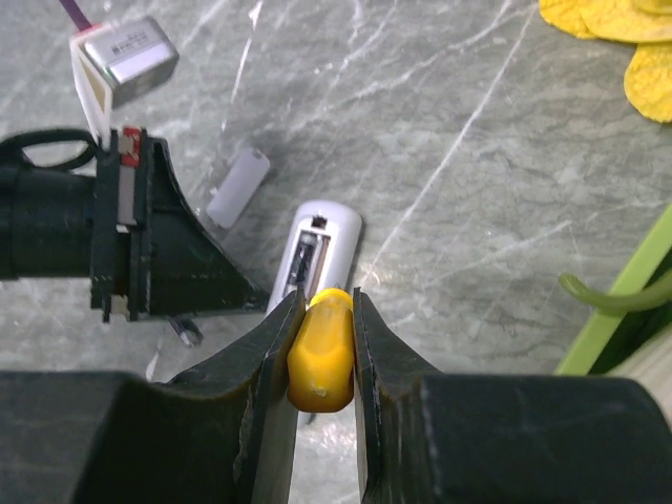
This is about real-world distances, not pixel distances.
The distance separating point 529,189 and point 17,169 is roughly 27.5 cm.
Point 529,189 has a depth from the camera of 25.0 cm.
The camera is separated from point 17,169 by 19.6 cm.
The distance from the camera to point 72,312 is 33.1 cm.
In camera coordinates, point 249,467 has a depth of 7.2 cm.
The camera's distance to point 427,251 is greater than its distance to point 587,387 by 22.6 cm.
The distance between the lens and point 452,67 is 28.4 cm.
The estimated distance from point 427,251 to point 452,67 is 13.1 cm.
